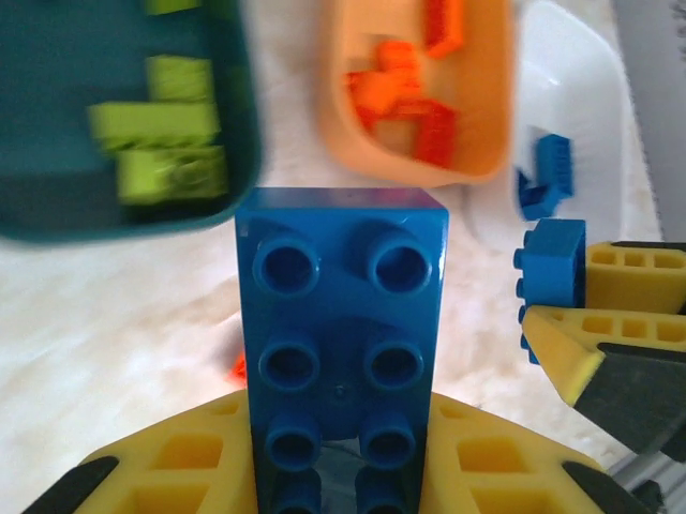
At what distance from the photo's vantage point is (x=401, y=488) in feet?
0.220

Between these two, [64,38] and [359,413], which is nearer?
[359,413]

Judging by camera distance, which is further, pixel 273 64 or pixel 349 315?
pixel 273 64

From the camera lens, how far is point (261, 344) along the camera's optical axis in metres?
0.071

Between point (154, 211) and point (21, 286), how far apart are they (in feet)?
0.276

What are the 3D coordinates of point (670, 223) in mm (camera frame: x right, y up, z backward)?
(479, 53, -597)

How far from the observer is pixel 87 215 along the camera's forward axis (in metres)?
0.254

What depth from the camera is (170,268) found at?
27.6 cm

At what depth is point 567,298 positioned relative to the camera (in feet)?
0.578

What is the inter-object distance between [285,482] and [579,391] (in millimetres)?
141

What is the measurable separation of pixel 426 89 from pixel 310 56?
0.115m

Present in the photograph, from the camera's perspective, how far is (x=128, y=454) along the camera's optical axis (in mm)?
64

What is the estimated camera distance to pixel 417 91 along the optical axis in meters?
0.355

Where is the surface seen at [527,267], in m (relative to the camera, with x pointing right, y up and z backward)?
(0.081, -0.003, -0.178)

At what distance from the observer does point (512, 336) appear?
1.359 feet

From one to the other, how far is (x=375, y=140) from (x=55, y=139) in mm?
232

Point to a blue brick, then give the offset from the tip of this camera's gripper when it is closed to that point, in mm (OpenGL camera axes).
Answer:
(341, 321), offset (0, 24, 24)

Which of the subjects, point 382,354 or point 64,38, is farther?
point 64,38
